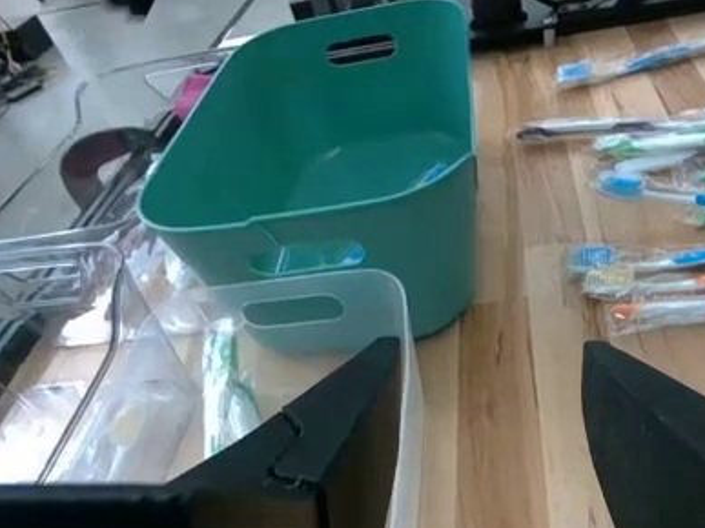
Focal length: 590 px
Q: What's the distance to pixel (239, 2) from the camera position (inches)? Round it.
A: ~157 inches
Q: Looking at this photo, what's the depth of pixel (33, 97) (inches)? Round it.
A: ~147 inches
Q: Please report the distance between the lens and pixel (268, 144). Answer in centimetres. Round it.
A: ~51 centimetres
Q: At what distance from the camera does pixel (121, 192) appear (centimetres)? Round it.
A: ~60 centimetres
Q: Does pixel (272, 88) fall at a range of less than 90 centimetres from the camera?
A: yes
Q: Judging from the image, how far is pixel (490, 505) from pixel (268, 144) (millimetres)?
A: ~344 millimetres
